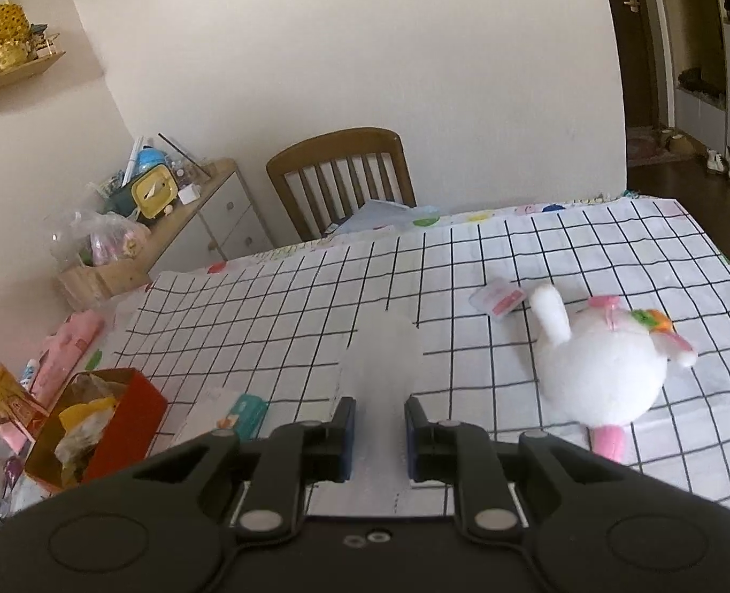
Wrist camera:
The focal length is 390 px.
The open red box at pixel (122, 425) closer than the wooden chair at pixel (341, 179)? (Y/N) Y
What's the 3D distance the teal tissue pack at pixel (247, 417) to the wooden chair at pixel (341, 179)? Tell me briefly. It comes to 95.6 centimeters.
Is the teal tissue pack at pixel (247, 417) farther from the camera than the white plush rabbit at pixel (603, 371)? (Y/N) Y
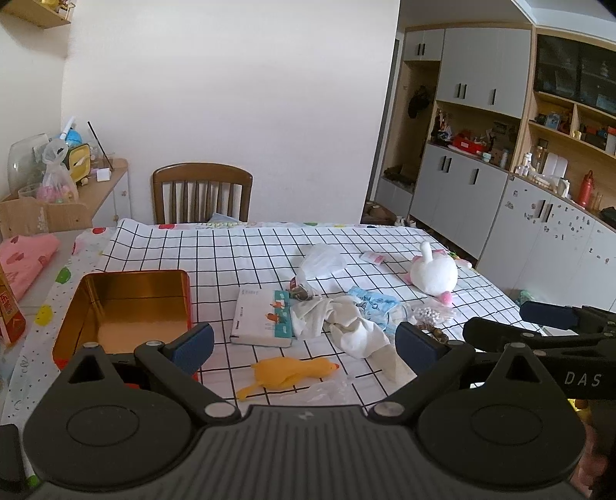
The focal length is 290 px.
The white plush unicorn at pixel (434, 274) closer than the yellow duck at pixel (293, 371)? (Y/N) N
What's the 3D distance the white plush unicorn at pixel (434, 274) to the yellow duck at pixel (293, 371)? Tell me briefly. It comes to 35.5 centimeters.
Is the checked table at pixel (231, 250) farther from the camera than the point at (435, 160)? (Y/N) N
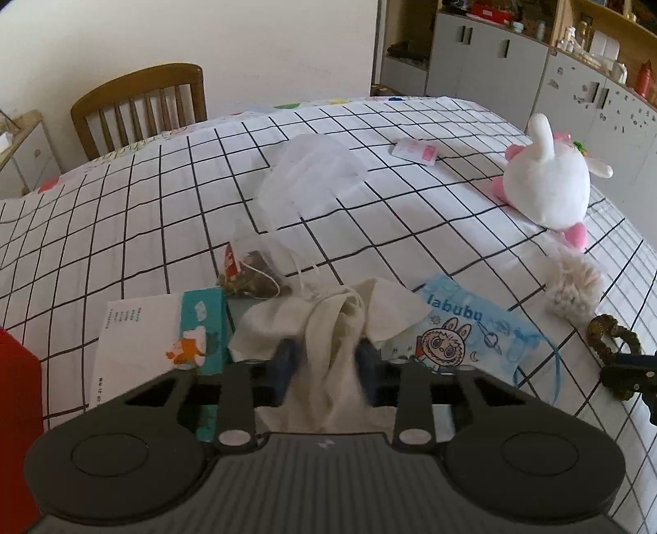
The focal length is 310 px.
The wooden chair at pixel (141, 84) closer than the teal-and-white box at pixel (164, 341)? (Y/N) N
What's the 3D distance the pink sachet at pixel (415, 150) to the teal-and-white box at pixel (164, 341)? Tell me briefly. It comes to 31.0 centimeters.
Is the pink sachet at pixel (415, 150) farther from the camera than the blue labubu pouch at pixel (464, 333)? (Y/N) Y
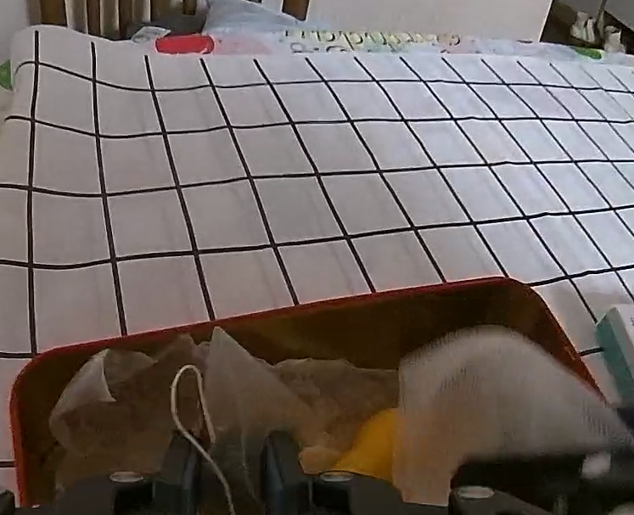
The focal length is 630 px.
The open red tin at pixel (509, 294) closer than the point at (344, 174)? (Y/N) Y
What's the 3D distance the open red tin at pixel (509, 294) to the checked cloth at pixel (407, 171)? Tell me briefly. It comes to 15.4 centimeters.
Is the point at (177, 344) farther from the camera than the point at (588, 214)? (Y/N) N
